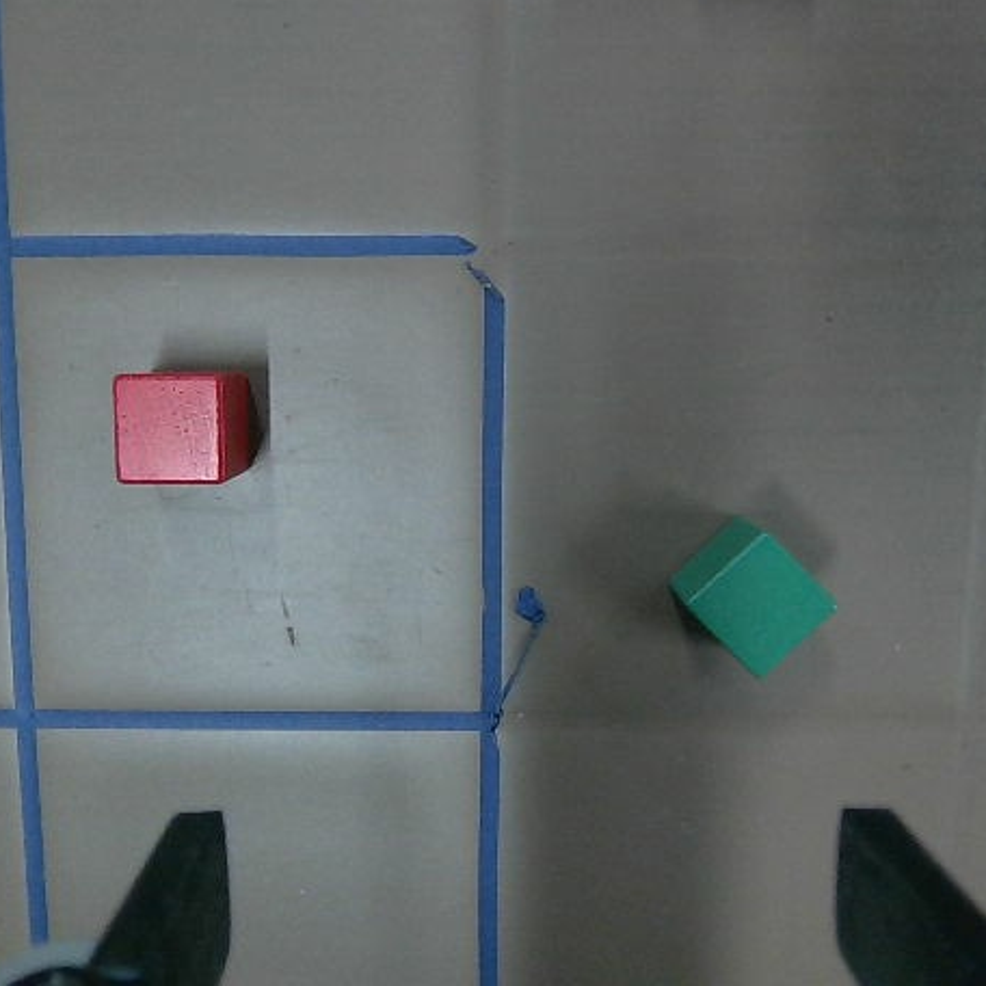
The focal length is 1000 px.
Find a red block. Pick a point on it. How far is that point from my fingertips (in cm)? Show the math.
Where the fingertips would meet: pixel (539, 830), depth ≈ 16.0 cm
Red block: pixel (184, 424), depth ≈ 44.4 cm
Forward = object depth - fingertip depth = 44.4 - 16.0 = 28.4 cm
Right of the fingertips ≈ -13.5 cm
Down from the fingertips ≈ -7.8 cm
Total distance = √(forward² + right² + down²) = √(28.4² + (-13.5)² + (-7.8)²) = 32.4 cm
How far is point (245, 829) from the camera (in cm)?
51.8
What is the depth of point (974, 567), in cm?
49.3
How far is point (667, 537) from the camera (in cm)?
49.5
